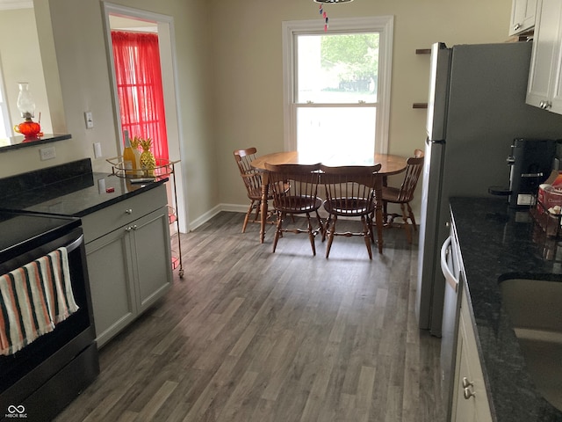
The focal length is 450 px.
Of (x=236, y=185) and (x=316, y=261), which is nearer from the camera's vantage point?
(x=316, y=261)

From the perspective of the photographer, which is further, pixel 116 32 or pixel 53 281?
pixel 116 32

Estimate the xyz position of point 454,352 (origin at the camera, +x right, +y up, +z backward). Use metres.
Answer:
(0.68, -0.55, -1.76)

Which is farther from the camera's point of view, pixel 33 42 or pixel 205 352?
pixel 33 42

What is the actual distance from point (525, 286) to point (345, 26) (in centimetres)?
371

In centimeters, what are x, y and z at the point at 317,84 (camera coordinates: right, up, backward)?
(40, 138, -492)

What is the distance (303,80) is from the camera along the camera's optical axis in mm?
4965

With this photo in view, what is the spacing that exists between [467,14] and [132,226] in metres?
3.63

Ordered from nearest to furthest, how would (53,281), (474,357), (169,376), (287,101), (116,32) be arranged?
(474,357), (53,281), (169,376), (116,32), (287,101)

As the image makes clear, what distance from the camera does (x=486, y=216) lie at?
7.25 feet

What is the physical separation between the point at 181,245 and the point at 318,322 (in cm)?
191

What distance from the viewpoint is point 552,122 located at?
2.30 metres

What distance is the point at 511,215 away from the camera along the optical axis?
2.22 m

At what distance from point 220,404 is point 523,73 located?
2.24 meters

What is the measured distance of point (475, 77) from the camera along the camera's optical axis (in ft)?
7.63

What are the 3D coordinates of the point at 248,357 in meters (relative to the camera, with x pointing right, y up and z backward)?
(-0.19, -0.85, -2.61)

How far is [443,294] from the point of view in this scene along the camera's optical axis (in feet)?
8.72

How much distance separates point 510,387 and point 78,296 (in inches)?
77.2

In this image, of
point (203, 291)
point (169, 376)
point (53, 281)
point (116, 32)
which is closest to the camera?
point (53, 281)

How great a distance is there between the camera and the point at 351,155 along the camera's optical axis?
466 cm

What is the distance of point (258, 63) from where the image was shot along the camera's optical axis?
4.99 metres

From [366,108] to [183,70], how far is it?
1.95 metres

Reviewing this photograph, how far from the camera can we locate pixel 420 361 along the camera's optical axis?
253cm
